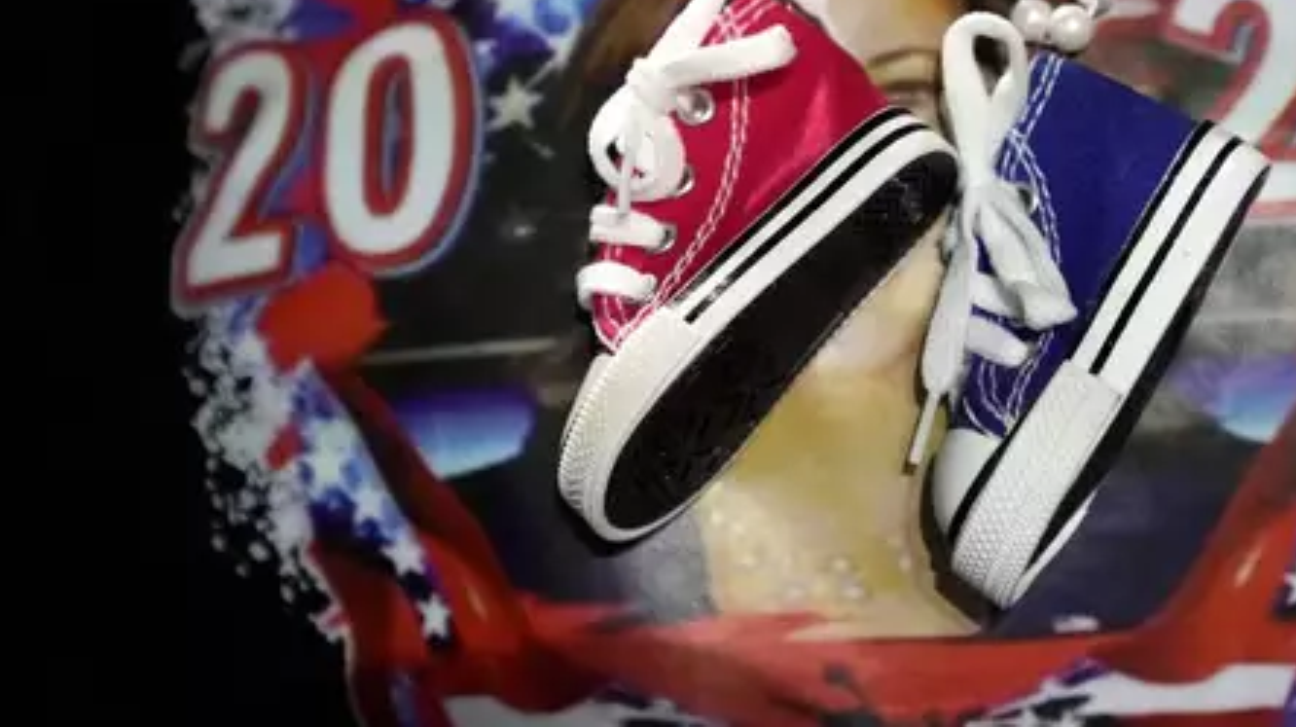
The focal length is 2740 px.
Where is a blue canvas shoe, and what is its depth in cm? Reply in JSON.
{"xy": [1061, 287], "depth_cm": 37.9}
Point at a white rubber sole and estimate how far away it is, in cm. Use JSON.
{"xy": [1104, 369], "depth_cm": 37.1}
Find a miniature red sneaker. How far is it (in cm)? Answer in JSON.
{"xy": [734, 235], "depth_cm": 38.1}
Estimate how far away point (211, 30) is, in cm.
41.9
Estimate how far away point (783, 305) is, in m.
0.376
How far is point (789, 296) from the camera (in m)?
0.377
